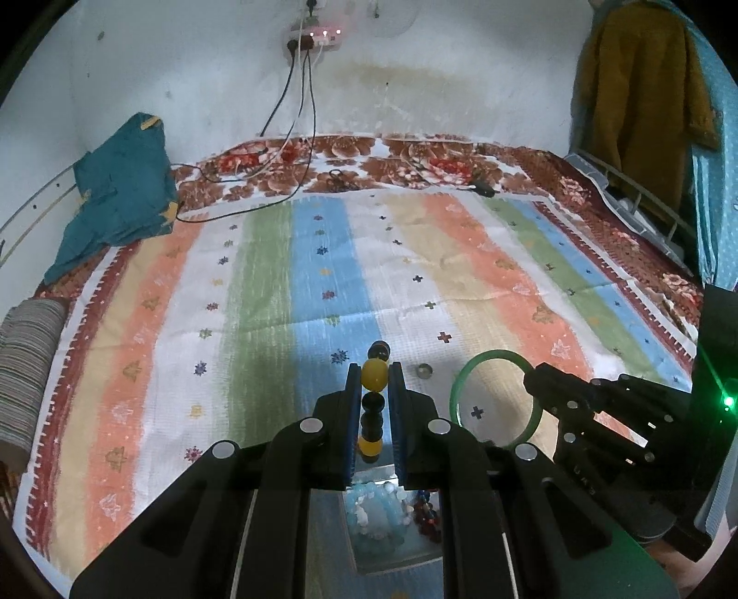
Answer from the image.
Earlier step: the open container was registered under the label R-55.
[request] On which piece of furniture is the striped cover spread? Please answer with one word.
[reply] Bed
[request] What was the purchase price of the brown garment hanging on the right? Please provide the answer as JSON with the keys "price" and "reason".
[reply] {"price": null, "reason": "The price cannot be determined from the photo."}
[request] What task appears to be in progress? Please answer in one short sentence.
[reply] The gripper appears to be handling a strand of yellow and black beads above an open container.
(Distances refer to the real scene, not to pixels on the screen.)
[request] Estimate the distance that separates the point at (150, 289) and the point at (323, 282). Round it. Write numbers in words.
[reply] Thirty-four centimetres
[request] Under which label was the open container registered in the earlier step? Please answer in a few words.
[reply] Label R-55
